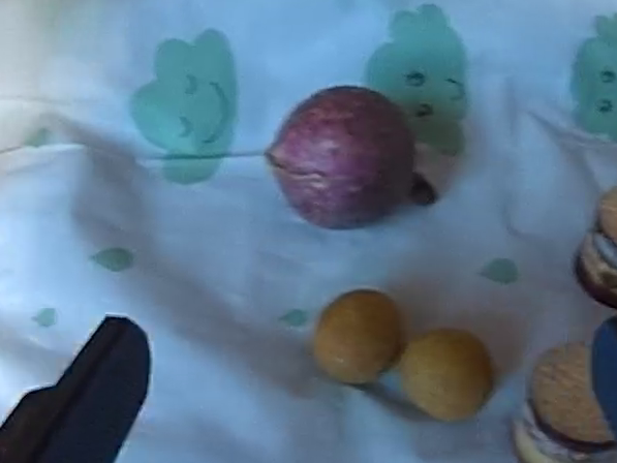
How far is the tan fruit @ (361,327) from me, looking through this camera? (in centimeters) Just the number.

16.8

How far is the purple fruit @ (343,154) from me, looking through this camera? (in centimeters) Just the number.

19.5

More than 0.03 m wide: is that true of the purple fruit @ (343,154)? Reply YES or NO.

YES

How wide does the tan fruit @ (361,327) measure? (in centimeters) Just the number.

2.5

